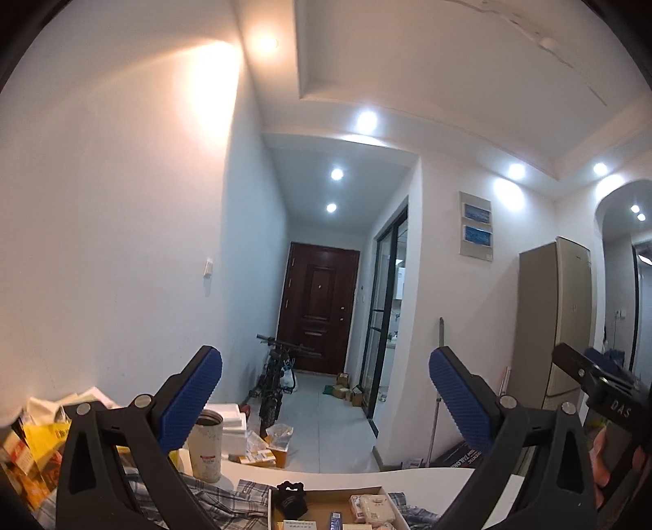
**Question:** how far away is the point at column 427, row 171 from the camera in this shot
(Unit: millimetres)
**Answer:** ~1653 millimetres

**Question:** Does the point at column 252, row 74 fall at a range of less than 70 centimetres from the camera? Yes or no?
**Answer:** no

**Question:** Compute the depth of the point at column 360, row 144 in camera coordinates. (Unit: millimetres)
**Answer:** ~1714 millimetres

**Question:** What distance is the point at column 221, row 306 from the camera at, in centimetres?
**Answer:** ~154.6 centimetres

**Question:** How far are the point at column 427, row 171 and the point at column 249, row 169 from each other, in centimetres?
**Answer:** ~130.6 centimetres

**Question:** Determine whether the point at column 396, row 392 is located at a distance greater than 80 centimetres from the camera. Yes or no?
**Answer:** yes

